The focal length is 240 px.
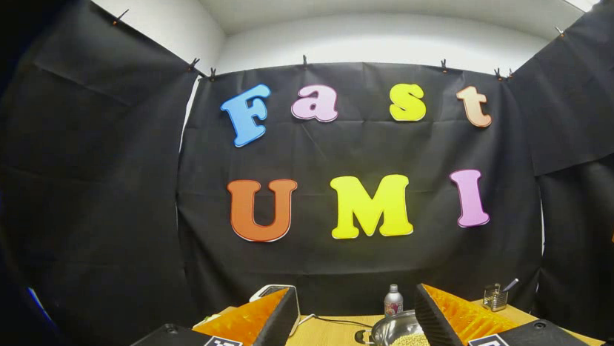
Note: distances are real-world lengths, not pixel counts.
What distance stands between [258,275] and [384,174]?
2.427 ft

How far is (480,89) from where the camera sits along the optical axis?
40.31 inches

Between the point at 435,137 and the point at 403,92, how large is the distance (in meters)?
0.333

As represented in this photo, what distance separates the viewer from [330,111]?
3.698ft

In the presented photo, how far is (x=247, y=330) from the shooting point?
0.284ft

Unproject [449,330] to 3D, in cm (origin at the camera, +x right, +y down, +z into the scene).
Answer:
(5.9, 8.1, 6.9)

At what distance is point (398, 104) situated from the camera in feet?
3.636

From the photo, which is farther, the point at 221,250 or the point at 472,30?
the point at 472,30

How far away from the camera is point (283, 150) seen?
3.551ft

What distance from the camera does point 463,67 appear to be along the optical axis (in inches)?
47.58

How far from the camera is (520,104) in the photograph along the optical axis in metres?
0.901

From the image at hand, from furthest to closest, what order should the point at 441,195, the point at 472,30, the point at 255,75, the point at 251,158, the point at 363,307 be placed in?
the point at 472,30 > the point at 255,75 > the point at 251,158 > the point at 441,195 > the point at 363,307

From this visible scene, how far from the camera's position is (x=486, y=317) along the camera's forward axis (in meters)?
0.068

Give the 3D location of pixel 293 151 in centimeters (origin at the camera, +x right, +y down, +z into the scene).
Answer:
(-6.3, -11.1, 107.5)

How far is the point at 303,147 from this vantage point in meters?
1.077

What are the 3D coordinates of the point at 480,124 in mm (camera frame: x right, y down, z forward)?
(867, -310, 954)

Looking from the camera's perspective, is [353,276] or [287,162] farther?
[287,162]

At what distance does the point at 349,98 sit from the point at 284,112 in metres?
0.338

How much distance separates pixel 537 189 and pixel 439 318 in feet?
3.933

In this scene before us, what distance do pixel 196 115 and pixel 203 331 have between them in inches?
52.39

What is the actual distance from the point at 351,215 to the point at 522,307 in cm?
95.8

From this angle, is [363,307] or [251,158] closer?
[363,307]

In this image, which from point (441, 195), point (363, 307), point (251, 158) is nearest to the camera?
point (363, 307)
